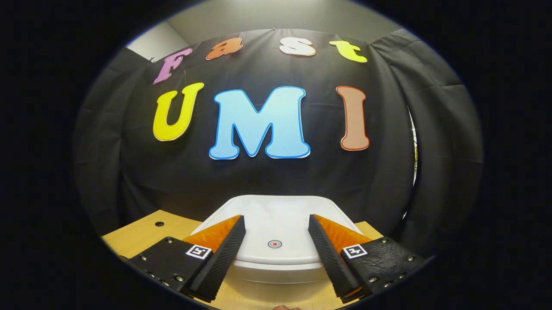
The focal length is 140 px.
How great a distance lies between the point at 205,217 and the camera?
1.689 ft

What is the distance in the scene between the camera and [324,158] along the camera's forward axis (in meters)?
0.473

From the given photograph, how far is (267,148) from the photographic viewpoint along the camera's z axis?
441 millimetres

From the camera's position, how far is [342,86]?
44.7 centimetres

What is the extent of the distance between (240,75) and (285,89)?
21.1 centimetres

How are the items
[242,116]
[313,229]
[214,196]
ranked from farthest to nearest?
1. [214,196]
2. [242,116]
3. [313,229]

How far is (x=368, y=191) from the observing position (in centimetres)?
50.9

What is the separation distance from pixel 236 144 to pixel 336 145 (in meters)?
0.359

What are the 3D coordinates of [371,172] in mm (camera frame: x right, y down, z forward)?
(413, 63, 494)

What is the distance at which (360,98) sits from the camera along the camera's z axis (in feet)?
1.480

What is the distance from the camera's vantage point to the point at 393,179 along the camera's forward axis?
454mm

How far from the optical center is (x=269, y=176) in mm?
467

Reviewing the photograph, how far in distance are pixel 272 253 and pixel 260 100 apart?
0.492 meters

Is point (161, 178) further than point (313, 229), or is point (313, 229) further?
point (161, 178)

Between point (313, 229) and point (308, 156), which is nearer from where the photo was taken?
point (313, 229)

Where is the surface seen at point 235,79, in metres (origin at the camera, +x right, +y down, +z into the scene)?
(-0.174, -0.380, 0.457)

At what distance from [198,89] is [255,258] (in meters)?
0.668

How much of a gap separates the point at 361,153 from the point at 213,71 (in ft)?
2.545

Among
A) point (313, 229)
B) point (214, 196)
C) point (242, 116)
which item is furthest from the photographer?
point (214, 196)

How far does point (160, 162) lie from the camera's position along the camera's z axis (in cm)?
47.4

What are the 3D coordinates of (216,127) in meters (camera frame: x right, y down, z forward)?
(-0.227, -0.133, 0.457)

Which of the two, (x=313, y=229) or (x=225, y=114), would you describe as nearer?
(x=313, y=229)

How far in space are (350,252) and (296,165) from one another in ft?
1.341
